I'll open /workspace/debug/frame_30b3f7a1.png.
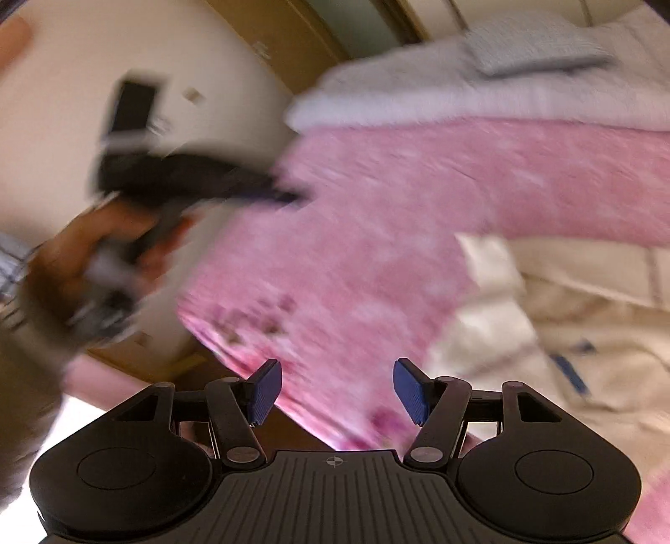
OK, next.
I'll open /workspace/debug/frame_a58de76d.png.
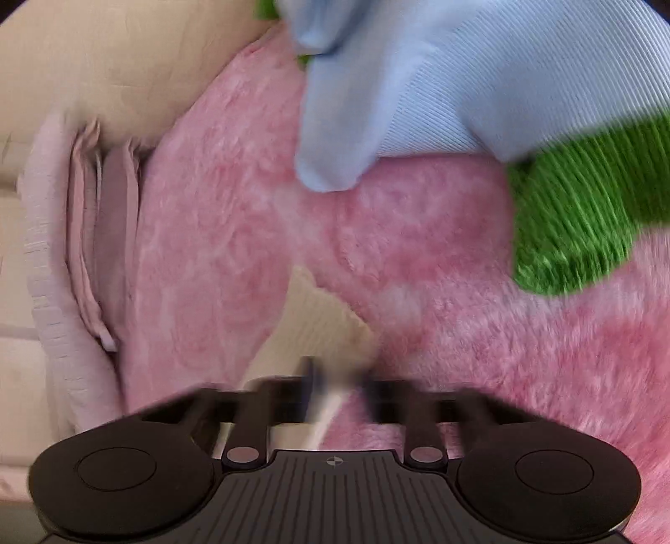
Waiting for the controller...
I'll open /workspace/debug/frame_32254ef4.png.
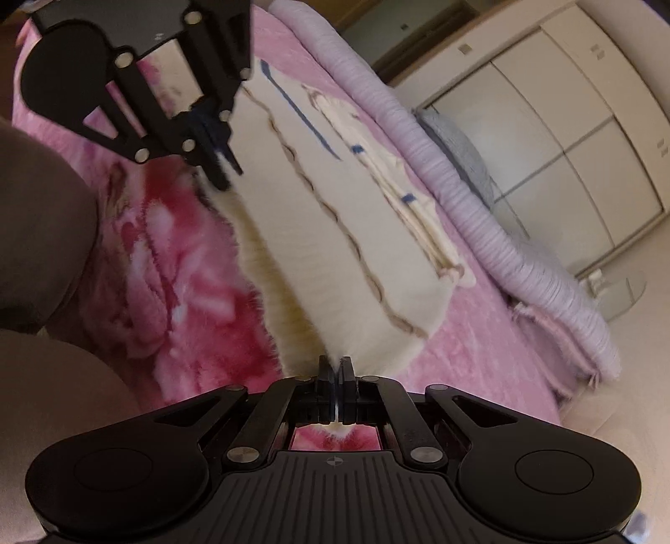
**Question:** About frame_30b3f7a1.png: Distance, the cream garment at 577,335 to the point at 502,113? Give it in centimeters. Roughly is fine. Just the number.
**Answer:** 63

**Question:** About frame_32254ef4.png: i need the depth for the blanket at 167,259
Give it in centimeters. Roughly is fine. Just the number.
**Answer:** 15

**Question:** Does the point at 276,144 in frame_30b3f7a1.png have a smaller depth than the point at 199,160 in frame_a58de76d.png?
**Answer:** no

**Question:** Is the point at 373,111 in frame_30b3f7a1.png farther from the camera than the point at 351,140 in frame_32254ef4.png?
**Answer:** yes

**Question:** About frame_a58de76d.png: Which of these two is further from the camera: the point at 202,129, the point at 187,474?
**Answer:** point at 202,129

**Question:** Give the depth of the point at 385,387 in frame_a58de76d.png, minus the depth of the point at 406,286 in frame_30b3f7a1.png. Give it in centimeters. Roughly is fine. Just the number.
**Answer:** -47

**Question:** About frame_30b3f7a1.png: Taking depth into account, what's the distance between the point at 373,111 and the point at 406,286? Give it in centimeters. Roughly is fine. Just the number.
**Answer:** 74

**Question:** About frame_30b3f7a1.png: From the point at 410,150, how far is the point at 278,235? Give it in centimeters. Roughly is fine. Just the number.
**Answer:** 46

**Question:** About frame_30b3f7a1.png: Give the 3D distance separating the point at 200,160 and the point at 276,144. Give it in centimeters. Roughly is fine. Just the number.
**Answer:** 203

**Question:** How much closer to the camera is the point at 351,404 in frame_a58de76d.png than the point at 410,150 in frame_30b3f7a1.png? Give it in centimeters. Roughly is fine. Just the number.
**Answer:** 62

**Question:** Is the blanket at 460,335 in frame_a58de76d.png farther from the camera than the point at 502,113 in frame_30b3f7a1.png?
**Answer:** no

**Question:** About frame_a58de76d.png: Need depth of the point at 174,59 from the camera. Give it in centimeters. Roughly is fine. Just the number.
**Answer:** 27

